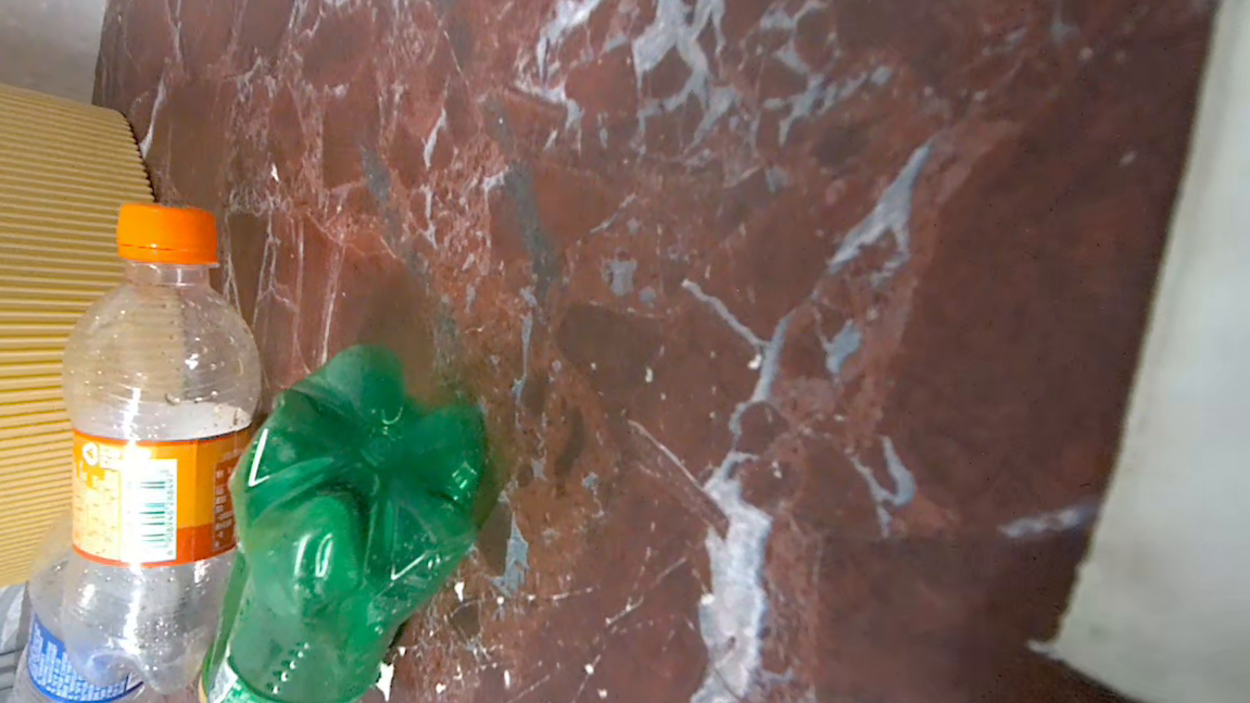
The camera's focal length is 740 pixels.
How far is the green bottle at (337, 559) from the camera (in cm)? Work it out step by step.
Actual size ≈ 4.7 cm
Opposite edges: (231, 488), (415, 611)
Apparent size = sqrt((415 - 231)^2 + (611 - 488)^2) = 221 px
Depth = focal length * actual size / apparent size = 740 * 4.7 / 221 = 15.7 cm
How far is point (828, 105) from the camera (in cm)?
11.6
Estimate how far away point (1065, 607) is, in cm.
9.5
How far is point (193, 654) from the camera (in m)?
0.247
